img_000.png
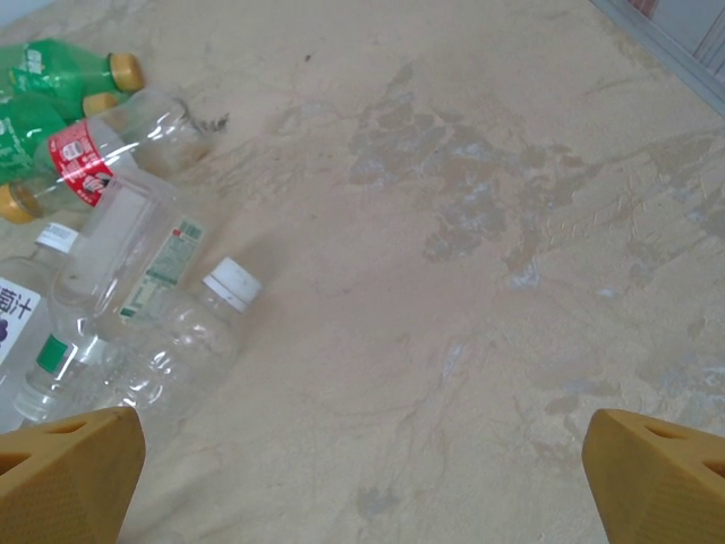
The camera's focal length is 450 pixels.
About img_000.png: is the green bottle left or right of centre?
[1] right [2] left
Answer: [2] left
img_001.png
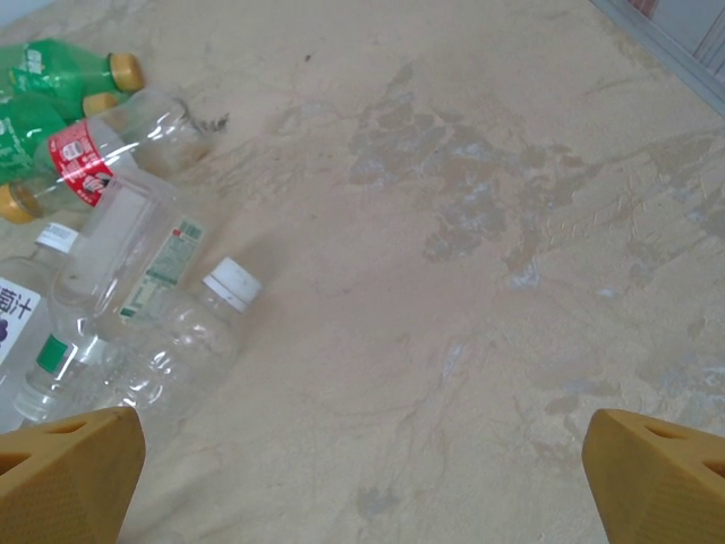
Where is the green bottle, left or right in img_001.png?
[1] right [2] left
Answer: [2] left
